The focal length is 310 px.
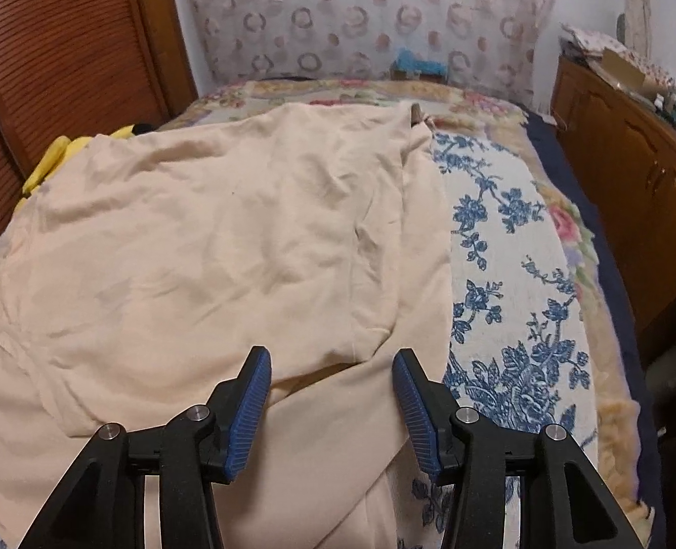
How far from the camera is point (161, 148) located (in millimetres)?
265

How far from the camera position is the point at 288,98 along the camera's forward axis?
1.08 m

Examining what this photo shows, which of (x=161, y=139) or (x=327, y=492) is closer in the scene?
(x=327, y=492)

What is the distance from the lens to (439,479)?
0.208 feet

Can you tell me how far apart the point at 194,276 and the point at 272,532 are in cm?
14.3

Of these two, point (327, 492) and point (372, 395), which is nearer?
point (327, 492)

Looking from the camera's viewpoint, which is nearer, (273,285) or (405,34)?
(273,285)

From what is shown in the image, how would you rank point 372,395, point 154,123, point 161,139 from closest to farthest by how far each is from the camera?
point 372,395 < point 161,139 < point 154,123

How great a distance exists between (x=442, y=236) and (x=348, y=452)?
12.7 cm

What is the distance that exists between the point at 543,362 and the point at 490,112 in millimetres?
1163

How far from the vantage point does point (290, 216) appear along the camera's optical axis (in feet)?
0.64

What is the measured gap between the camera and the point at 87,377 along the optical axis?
133 mm

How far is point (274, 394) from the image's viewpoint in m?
0.12

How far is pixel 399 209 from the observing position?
192 millimetres

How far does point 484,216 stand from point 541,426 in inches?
5.51

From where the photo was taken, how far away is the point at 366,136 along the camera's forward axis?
232 mm

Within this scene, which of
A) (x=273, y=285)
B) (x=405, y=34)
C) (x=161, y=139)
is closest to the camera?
(x=273, y=285)

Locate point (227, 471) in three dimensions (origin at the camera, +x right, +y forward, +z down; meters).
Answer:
(-0.027, 0.061, 0.048)

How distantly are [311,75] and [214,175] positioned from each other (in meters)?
1.92

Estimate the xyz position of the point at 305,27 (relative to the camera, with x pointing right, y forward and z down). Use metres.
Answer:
(-0.192, 1.466, -1.526)

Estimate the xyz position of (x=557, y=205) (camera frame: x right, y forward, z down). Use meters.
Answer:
(0.530, 0.601, -0.165)

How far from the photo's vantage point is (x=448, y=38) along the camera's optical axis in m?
1.36

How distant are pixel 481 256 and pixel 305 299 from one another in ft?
0.35
